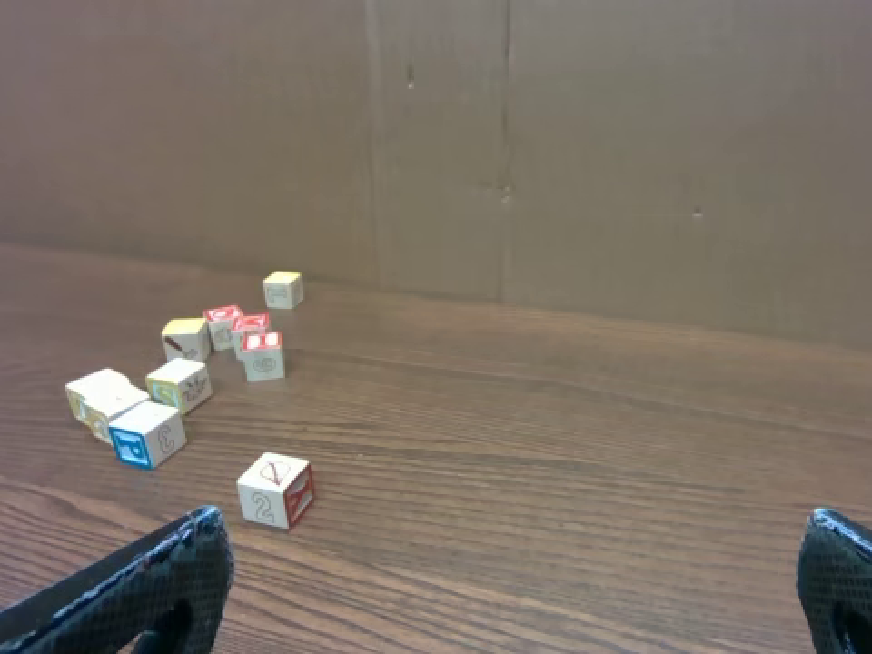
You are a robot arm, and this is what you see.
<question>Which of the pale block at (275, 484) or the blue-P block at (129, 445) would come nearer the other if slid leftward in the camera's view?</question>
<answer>the pale block</answer>
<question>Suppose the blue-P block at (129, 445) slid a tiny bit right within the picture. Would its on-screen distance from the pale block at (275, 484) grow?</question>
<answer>no</answer>
